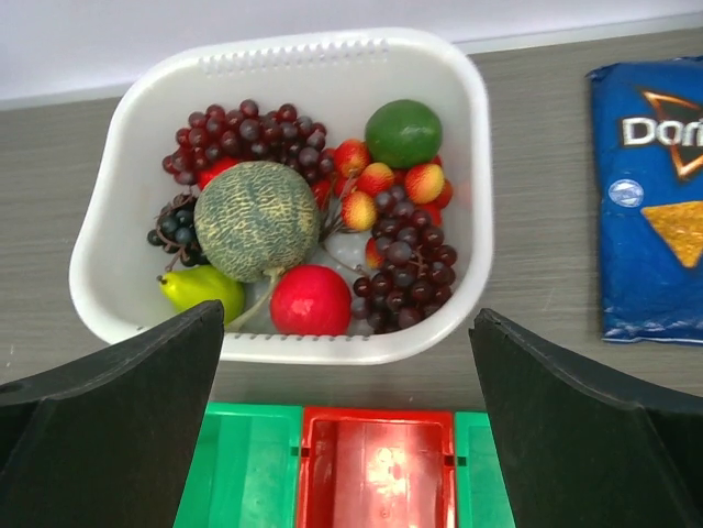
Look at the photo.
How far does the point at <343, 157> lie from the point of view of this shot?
0.434 m.

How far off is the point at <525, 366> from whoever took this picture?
0.104 m.

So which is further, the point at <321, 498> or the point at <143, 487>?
The point at <321, 498>.

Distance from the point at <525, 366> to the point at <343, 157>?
0.359 m.

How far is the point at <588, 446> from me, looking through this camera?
0.077 m.

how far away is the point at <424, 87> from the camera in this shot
0.392 m.

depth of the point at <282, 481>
0.409 m.

